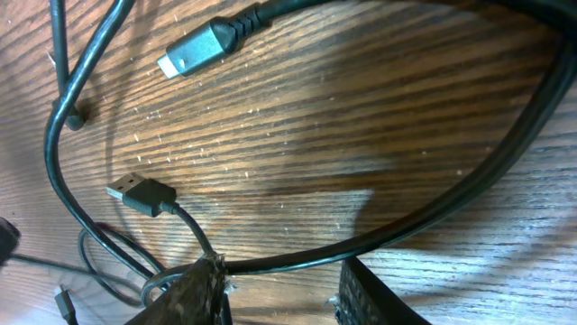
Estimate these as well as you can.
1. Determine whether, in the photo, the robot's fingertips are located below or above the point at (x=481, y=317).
above
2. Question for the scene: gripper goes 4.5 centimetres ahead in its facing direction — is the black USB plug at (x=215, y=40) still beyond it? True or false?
false
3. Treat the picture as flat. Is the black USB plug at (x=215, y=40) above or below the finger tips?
above
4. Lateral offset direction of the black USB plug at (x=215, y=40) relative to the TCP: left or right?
left
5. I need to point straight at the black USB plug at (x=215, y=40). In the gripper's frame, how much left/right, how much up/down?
left: 2.1 centimetres; up: 6.8 centimetres
